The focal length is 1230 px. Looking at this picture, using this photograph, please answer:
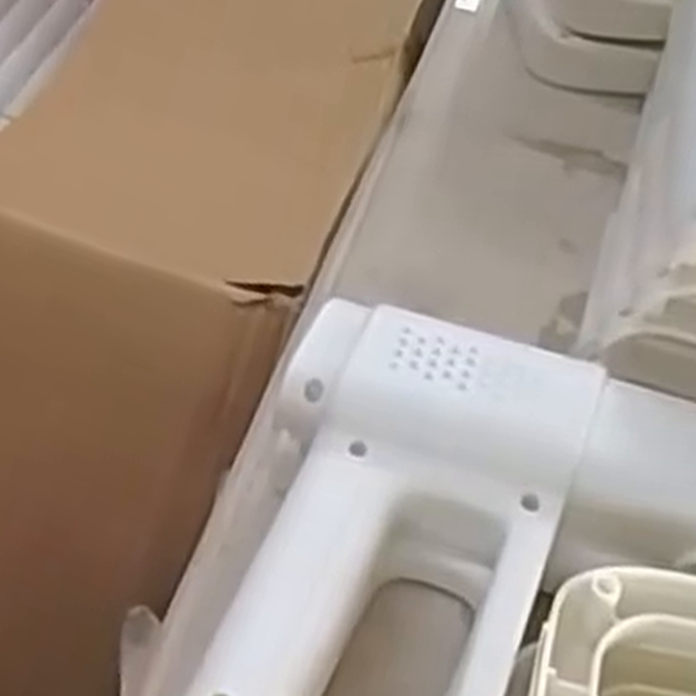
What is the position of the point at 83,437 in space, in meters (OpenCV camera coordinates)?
(-0.123, 0.041, 0.573)

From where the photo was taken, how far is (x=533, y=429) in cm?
43.3

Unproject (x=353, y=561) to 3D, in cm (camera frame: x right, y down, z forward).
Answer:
(0.1, 6.6, 40.2)

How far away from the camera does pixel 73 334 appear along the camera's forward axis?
55.9cm

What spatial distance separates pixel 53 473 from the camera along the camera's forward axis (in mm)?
579

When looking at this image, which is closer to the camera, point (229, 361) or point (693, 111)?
point (693, 111)

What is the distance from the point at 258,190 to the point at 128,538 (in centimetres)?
24.5

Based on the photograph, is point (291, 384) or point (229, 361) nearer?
point (291, 384)

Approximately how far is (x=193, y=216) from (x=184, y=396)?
24.0cm

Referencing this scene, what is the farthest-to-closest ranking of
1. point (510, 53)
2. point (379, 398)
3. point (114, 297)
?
point (510, 53) > point (114, 297) > point (379, 398)

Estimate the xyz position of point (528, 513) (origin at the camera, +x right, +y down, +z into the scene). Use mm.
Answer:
(58, 53, 425)

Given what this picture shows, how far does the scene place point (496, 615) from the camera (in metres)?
0.411

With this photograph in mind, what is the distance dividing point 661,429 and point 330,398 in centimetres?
11.2

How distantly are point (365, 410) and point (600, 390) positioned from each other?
8.2 centimetres

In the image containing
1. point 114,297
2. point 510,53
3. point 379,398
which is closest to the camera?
point 379,398

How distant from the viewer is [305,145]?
70.5 cm

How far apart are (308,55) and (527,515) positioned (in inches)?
15.11

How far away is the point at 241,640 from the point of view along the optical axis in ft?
1.233

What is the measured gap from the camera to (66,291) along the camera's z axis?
552 millimetres

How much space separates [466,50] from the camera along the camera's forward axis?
64.6 cm

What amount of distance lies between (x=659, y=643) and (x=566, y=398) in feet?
0.295

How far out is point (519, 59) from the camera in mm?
629
